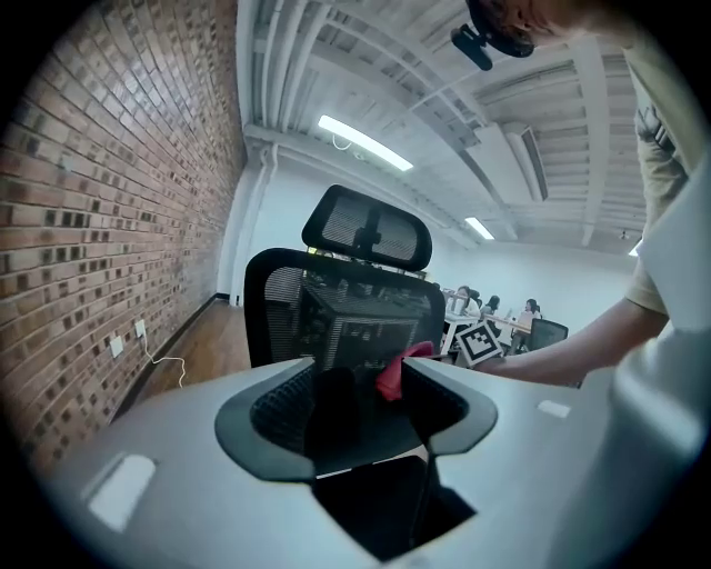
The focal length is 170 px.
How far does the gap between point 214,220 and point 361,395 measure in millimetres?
2424

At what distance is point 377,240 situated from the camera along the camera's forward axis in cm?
44.3

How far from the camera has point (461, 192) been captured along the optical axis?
8.814 feet

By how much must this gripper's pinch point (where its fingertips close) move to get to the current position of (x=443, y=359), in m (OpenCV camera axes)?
(0.151, 0.094, 0.164)

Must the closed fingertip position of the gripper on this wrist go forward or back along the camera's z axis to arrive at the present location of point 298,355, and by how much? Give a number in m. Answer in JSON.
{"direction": "forward", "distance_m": 0.193}

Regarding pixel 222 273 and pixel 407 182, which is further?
pixel 407 182

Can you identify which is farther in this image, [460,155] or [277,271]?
[460,155]

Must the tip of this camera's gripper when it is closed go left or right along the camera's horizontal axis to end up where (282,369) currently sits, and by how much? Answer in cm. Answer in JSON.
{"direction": "left", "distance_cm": 5.4}

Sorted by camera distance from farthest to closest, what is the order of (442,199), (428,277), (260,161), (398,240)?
(428,277) → (442,199) → (260,161) → (398,240)

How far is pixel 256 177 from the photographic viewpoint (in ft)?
7.157

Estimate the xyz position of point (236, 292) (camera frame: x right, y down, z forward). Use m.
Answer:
(-1.841, 0.195, 2.210)

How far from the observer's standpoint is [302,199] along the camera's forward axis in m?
2.552

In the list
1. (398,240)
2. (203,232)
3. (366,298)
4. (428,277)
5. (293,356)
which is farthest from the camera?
(428,277)

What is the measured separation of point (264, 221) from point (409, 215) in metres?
2.581

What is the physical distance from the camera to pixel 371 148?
1574 mm

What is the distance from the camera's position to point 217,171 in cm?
126.0

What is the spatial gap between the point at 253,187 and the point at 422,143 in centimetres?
250.4

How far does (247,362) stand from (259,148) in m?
2.708

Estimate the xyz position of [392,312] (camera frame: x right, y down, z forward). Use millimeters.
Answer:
(89, 83, 414)

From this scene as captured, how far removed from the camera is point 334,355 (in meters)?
0.330

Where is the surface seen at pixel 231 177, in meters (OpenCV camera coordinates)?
(-1.684, -1.376, 1.716)

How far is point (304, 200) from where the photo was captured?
256.9 cm

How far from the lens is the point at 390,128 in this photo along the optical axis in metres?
1.737

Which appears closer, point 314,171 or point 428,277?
point 314,171

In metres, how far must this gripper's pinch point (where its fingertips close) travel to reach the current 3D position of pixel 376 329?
0.282

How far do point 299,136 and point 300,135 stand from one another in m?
0.033

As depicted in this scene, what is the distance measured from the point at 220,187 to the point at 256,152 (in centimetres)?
112.6
